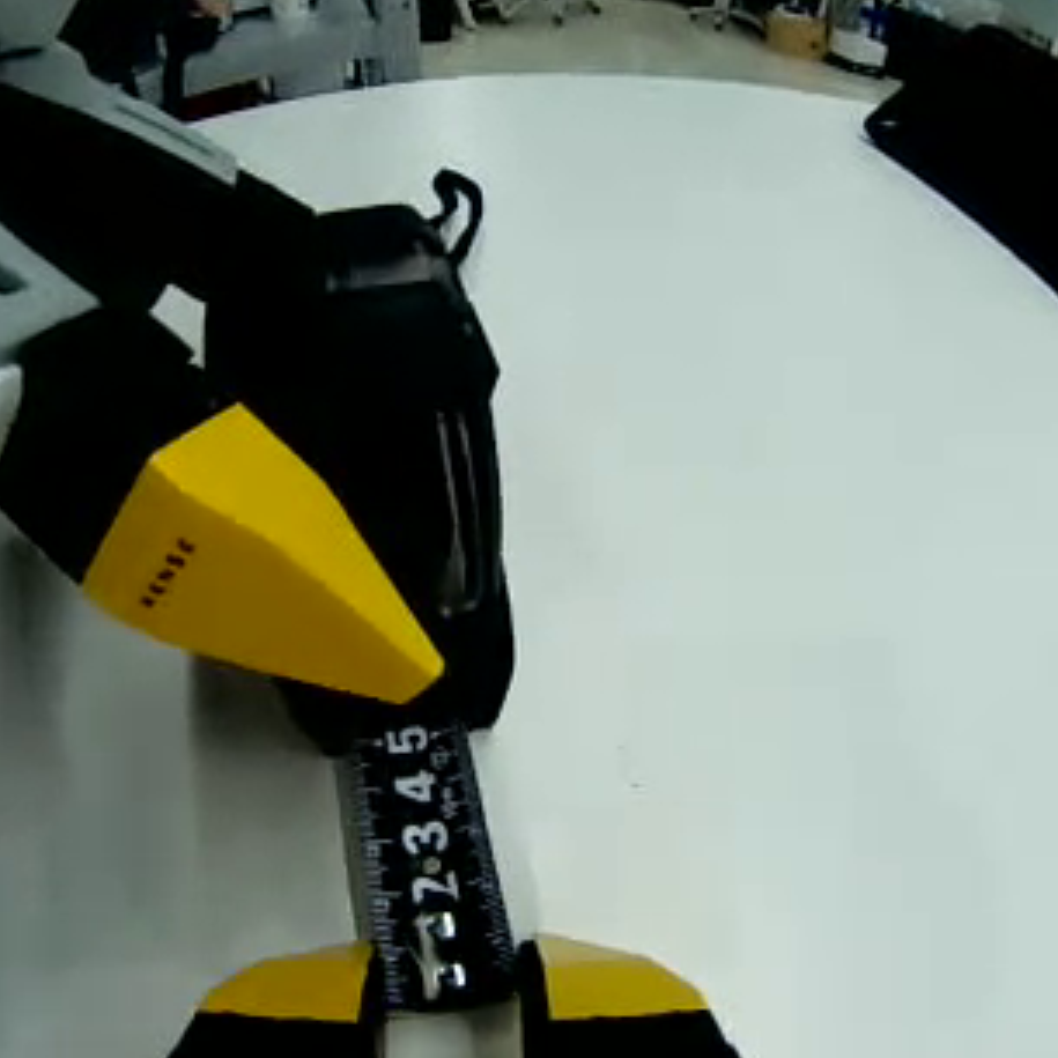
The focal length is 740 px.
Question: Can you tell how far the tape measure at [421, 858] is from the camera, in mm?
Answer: 121 millimeters.

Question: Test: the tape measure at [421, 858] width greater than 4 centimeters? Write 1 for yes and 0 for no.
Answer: 0

